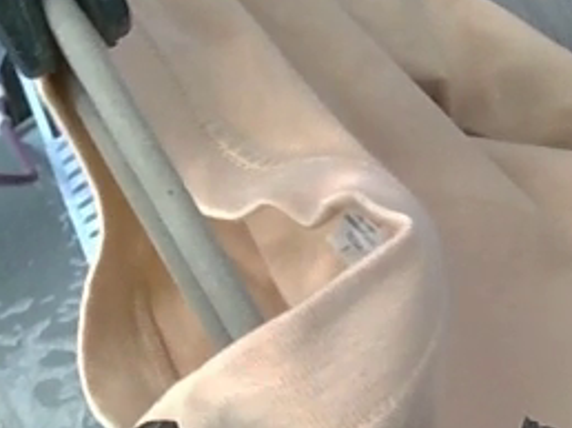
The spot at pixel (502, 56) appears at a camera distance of 15 in.
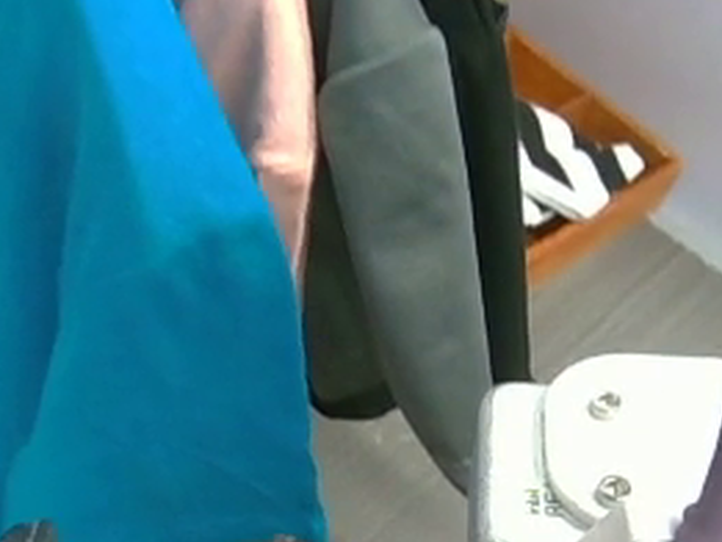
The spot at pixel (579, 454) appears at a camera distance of 7 in.
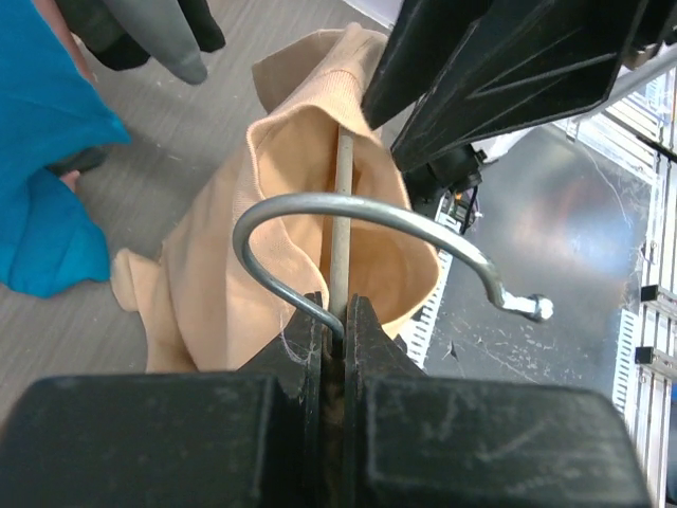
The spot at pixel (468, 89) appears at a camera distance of 5 in.
